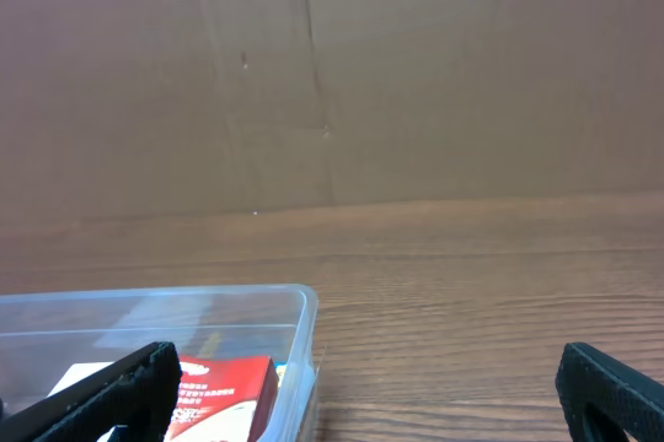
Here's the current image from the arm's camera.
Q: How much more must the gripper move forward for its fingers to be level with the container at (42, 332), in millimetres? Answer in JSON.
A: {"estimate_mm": 170}
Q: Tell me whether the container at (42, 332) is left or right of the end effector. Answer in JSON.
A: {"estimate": "left"}
